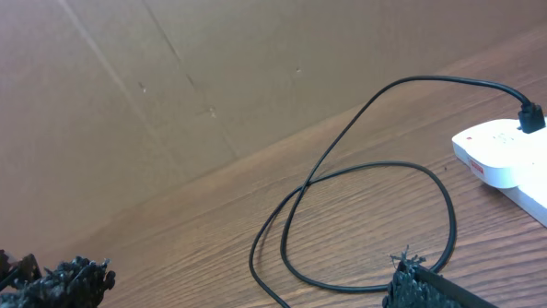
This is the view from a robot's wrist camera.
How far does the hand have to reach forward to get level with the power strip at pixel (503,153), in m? About 0.161 m along the axis.
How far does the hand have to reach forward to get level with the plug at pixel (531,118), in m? About 0.160 m along the axis.
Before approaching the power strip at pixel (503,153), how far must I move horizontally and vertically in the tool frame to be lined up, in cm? To line the gripper up with the power strip at pixel (503,153) in its own frame, it should move 21.3 cm to the right and 2.4 cm down.
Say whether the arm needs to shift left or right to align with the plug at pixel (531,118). Right, I think.
